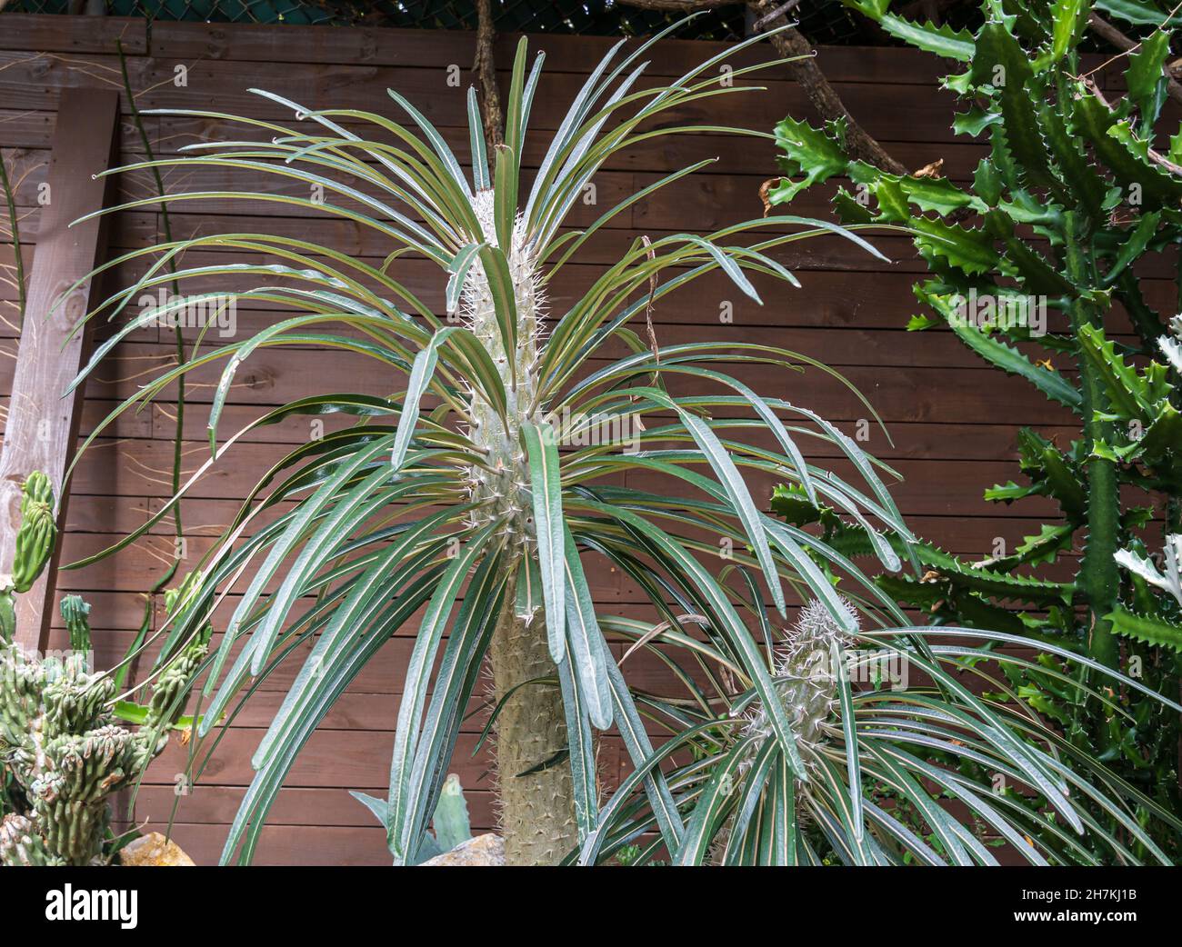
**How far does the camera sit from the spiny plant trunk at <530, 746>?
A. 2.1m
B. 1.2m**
B

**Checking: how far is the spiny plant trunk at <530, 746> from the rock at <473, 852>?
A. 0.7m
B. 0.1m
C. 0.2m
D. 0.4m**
D

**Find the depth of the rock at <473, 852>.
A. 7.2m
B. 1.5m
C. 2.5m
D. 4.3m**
B

